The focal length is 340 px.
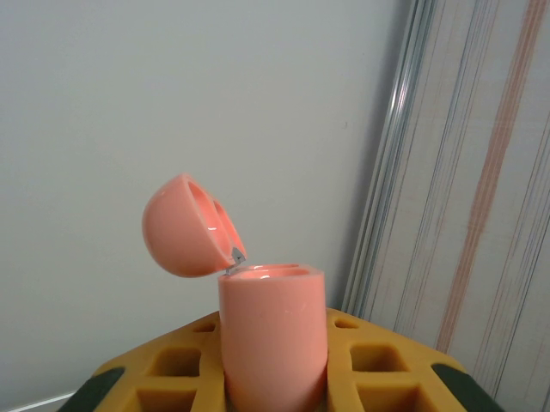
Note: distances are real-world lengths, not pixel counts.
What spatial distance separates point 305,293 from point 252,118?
0.662 meters

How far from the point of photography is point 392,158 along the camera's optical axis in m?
0.906

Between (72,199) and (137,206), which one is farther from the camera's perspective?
(137,206)

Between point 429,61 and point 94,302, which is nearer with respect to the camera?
point 94,302

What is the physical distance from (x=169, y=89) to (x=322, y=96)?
1.237 ft

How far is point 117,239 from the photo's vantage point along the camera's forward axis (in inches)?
22.81

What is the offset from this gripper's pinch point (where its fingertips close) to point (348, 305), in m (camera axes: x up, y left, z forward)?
(-0.257, -0.220, 0.884)

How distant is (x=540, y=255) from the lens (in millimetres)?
655

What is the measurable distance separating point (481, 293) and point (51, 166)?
2.811 feet

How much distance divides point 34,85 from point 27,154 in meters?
0.096

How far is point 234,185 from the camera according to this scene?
704mm

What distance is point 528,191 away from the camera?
2.210 feet

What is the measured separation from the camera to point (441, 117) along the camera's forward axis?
81.3cm

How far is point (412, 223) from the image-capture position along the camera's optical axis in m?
0.858

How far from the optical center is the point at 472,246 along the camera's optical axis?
749 mm

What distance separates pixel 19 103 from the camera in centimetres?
45.6

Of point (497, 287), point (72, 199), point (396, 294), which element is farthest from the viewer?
point (396, 294)

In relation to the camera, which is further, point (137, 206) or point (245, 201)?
point (245, 201)

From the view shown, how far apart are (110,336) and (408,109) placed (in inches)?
33.90

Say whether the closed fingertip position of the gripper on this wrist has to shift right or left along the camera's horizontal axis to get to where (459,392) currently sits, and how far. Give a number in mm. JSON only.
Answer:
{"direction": "right", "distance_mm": 29}

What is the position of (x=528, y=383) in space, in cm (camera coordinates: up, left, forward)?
(-35.1, -50.8, 66.0)

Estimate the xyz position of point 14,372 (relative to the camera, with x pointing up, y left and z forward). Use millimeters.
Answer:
(-264, 407, 527)

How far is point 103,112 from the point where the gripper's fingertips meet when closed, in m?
0.534

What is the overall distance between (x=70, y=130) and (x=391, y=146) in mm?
744

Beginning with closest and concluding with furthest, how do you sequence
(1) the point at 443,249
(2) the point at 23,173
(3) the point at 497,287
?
(2) the point at 23,173 < (3) the point at 497,287 < (1) the point at 443,249

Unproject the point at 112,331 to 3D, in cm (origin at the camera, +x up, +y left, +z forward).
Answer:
(-23.0, 29.2, 60.9)

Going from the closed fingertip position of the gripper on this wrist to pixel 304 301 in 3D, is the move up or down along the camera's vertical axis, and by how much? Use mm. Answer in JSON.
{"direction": "up", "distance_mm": 17}
